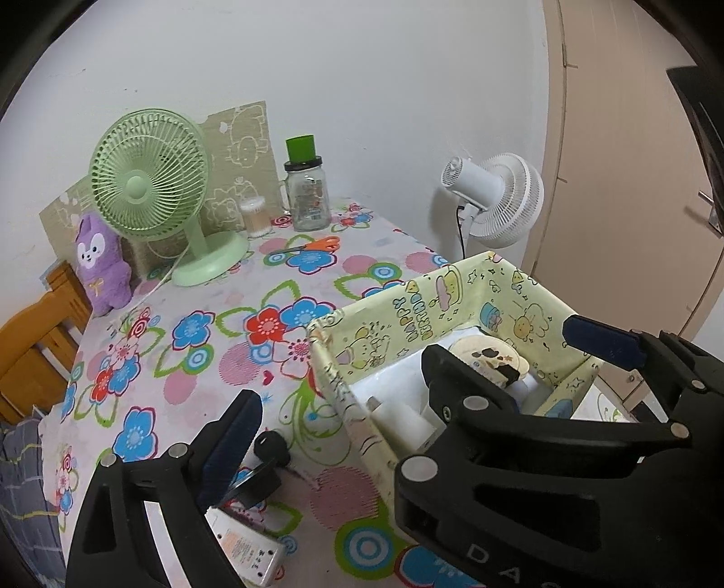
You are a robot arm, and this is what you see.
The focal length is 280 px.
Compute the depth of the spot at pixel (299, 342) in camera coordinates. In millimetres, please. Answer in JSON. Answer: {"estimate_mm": 316}
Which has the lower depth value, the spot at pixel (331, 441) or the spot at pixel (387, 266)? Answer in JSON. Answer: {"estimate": "spot at pixel (331, 441)"}
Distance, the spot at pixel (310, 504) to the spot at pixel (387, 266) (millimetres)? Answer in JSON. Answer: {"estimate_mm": 332}
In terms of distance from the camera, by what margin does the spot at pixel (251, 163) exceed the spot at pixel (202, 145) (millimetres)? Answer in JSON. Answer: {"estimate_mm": 220}
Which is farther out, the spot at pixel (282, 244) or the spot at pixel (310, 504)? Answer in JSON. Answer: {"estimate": "spot at pixel (282, 244)"}
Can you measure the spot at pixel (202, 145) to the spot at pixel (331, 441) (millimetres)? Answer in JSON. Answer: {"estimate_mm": 399}
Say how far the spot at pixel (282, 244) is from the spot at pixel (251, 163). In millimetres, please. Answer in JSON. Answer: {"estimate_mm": 217}
